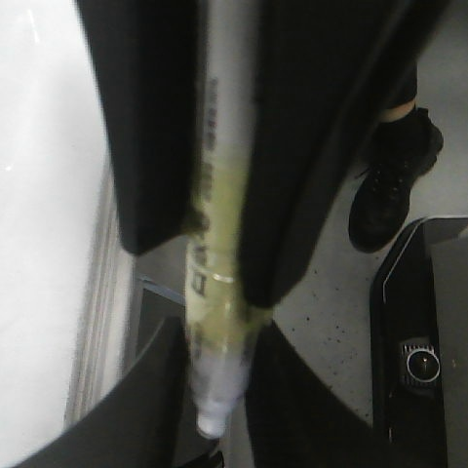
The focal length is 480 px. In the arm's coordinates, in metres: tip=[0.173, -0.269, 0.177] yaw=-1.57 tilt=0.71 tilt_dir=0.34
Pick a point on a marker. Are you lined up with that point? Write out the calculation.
Marker: pixel (216, 292)
Going straight down, the gripper lands at: (216, 351)
Offset right in the image ≈ 0.009 m
Offset up in the image ≈ 0.008 m
Image right, in the arm's axes = (cos(yaw), sin(yaw)) = (cos(-1.57), sin(-1.57)) = (0.001, -1.000)
Image up, in the arm's axes = (-sin(yaw), cos(yaw)) = (1.000, 0.001)
Move = offset right × image right + offset up × image up = 0.009 × (0.001, -1.000) + 0.008 × (1.000, 0.001) = (0.008, -0.009) m
Goal = tip + move = (0.173, -0.269) + (0.008, -0.009) = (0.181, -0.278) m
Length of the move = √(0.008² + (-0.009)²) = 0.012 m
Lined up (within 0.02 m)? 0.012 < 0.02, so yes
